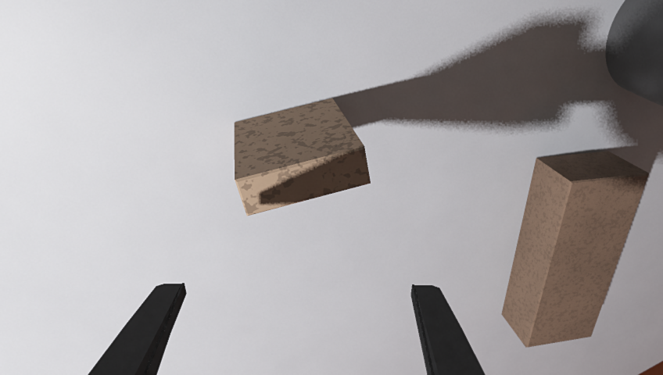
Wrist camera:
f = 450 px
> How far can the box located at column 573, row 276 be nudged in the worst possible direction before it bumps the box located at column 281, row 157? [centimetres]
12
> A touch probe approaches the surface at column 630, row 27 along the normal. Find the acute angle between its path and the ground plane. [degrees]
3
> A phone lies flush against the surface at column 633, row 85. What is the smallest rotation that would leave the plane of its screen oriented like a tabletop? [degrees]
86
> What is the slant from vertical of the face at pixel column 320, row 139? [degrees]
0
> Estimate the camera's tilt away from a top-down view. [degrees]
30
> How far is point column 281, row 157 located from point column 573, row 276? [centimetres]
20
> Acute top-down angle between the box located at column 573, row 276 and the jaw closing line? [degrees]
89
